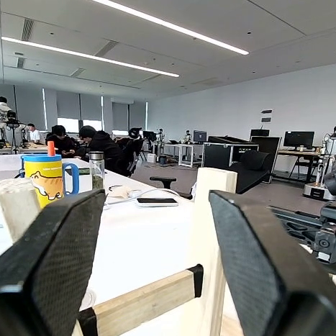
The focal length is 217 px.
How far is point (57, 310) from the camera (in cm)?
6.0
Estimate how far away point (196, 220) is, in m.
0.22
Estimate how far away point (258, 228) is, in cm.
6.3
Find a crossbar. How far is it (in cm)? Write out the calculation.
Position in the image: (142, 304)
Opposite edges: (138, 289), (150, 319)
Apparent size = √((150 - 138)² + (319 - 289)²) = 32 px
Physical size ≈ 2.6 cm
Depth = focal length × physical size / apparent size = 217 × 2.6 / 32 = 17.6 cm
